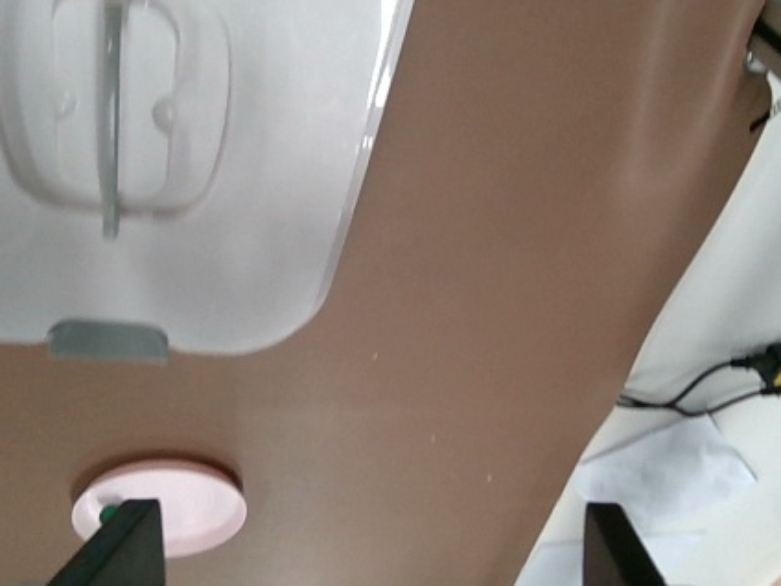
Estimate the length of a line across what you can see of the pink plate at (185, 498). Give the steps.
Physical size ≈ 17.9 cm
Opposite edges: (87, 486), (243, 522)
Size in the image = sqrt((243 - 87)^2 + (522 - 486)^2) = 160 px
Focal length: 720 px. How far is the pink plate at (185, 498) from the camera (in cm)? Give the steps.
Depth = focal length * physical size / size in the image = 720 * 17.9 / 160 = 80.5 cm
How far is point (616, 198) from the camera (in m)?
0.61
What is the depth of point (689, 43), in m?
0.51
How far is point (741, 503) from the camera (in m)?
1.09
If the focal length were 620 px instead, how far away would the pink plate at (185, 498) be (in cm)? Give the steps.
Depth = focal length * physical size / size in the image = 620 * 17.9 / 160 = 69.4 cm
